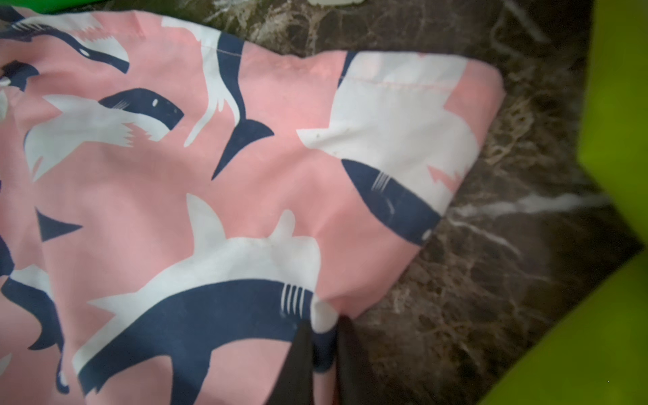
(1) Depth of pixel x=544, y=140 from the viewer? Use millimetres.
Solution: About 83 mm
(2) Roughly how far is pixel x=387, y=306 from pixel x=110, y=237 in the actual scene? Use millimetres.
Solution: About 146 mm
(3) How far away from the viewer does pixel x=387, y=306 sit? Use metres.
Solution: About 0.095 m
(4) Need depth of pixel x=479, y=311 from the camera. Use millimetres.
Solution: About 85 mm
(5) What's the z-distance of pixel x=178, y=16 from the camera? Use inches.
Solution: About 5.7 in
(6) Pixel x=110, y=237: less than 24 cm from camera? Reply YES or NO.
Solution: YES
